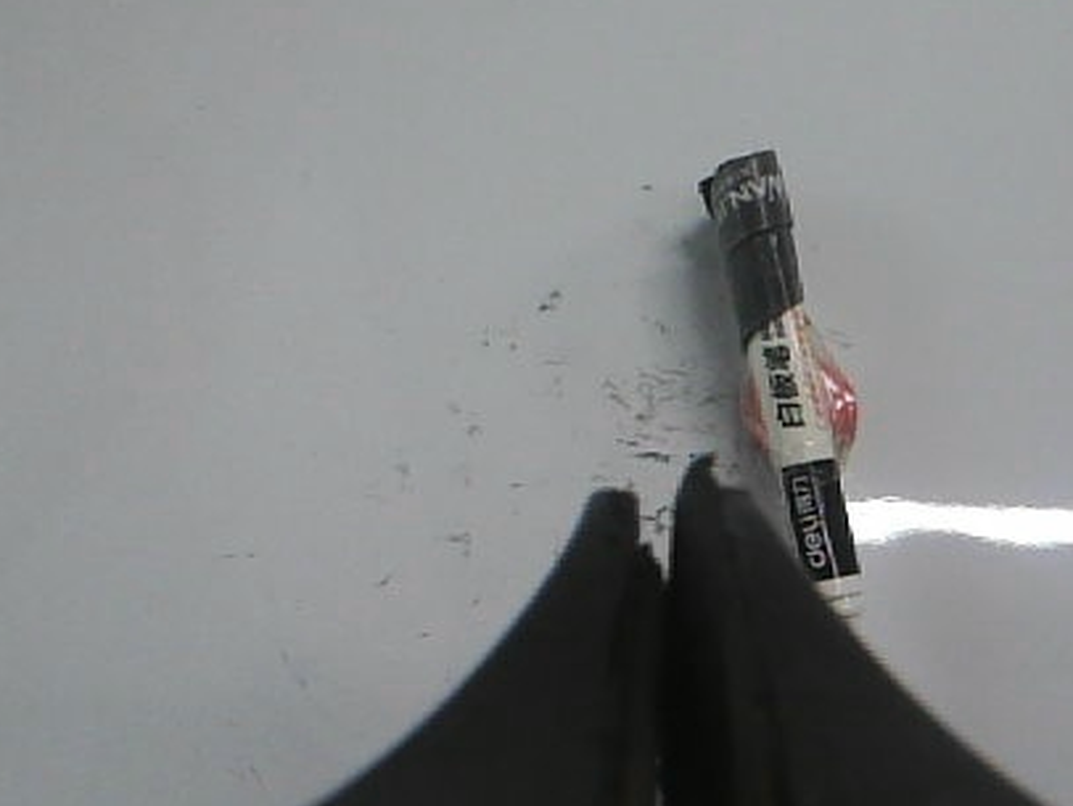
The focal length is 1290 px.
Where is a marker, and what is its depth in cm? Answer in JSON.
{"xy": [743, 199], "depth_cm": 32.6}
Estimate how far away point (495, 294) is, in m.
0.349
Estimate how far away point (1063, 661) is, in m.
0.327
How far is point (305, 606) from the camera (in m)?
0.331
